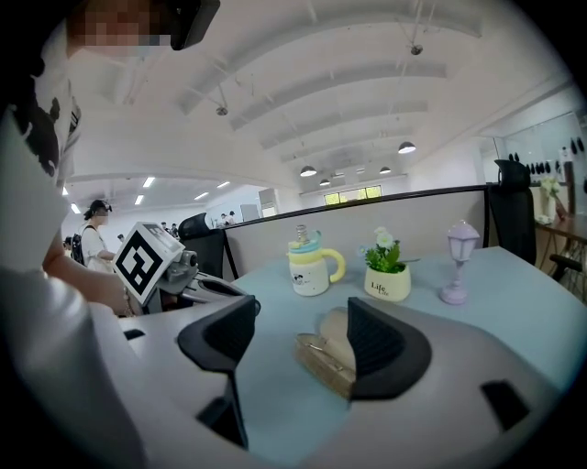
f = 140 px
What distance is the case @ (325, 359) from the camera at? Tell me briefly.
0.16 meters, roughly.
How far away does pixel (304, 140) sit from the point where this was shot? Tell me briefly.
Around 3.94 meters.
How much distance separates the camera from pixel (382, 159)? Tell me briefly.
About 4.93 meters.
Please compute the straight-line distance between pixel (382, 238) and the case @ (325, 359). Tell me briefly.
Estimated: 0.27 meters.
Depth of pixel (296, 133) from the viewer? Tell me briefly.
The depth is 3.63 meters.
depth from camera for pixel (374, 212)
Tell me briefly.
0.64 meters, roughly.
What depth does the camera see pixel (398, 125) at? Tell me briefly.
Close to 3.07 meters.
